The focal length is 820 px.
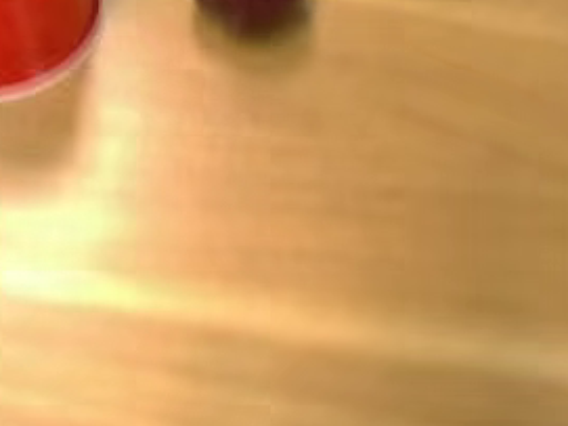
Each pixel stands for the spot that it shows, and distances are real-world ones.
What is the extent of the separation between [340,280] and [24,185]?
0.407 feet

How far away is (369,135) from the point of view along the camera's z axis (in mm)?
344

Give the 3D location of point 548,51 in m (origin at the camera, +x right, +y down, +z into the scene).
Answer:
(0.124, -0.076, 0.380)

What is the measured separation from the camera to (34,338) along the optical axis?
0.936 ft

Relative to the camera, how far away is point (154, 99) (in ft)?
1.10

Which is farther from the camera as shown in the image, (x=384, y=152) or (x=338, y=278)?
(x=384, y=152)

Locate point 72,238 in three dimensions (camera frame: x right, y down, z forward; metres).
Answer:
(-0.078, 0.009, 0.304)

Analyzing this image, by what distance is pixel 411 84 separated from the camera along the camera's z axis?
35.9cm

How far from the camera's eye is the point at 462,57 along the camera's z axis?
0.37 metres

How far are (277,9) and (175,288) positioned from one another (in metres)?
0.12

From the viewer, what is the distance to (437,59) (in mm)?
369

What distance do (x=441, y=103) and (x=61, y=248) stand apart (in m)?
0.17

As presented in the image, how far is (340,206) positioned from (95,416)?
0.12 meters

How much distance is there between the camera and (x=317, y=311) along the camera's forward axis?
30.5 centimetres

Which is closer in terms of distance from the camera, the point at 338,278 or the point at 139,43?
the point at 338,278

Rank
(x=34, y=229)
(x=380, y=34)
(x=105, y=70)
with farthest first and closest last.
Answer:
(x=380, y=34) → (x=105, y=70) → (x=34, y=229)

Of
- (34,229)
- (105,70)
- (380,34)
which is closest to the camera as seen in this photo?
(34,229)

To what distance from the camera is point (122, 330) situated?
0.956 ft

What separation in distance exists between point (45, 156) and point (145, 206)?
0.146 feet

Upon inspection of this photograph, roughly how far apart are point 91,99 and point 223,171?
2.45 inches

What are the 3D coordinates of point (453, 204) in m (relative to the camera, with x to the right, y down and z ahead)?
(0.068, -0.004, 0.334)

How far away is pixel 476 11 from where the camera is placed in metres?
0.39

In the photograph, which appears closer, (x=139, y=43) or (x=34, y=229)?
(x=34, y=229)
